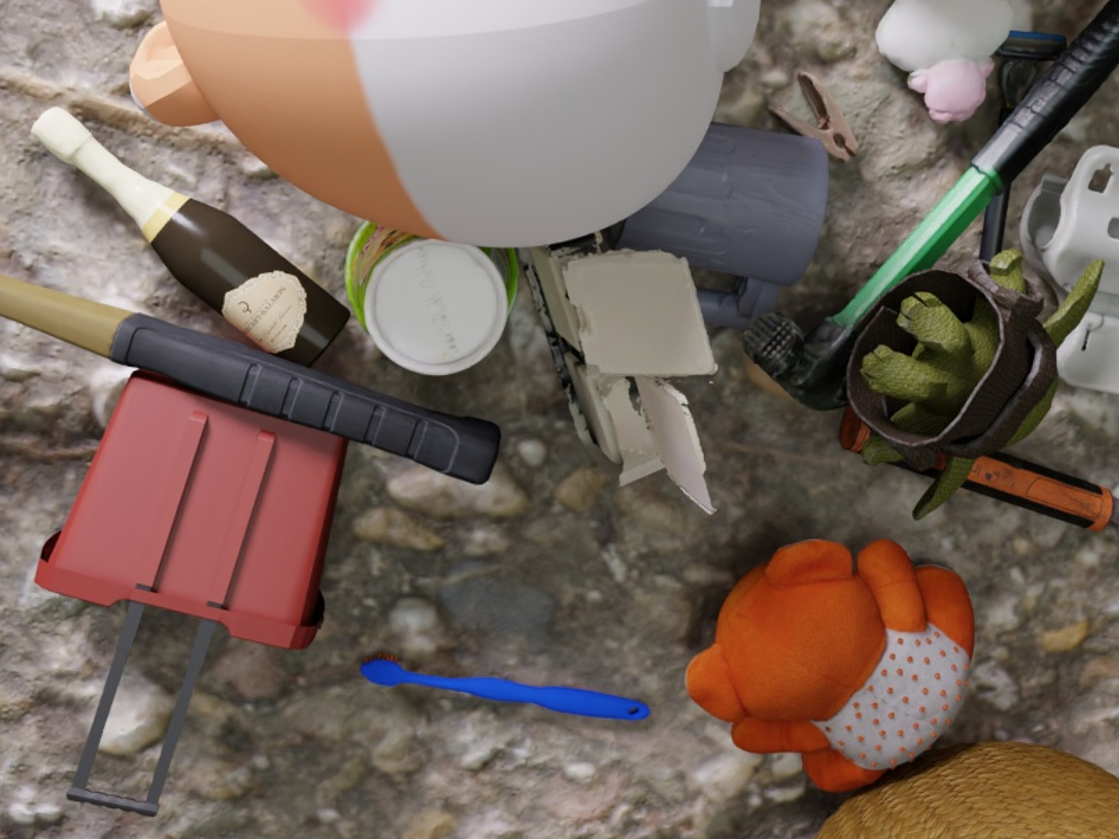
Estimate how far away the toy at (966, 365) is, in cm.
70.0
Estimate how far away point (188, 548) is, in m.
0.611
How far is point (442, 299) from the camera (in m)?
0.625
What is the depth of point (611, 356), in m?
0.636
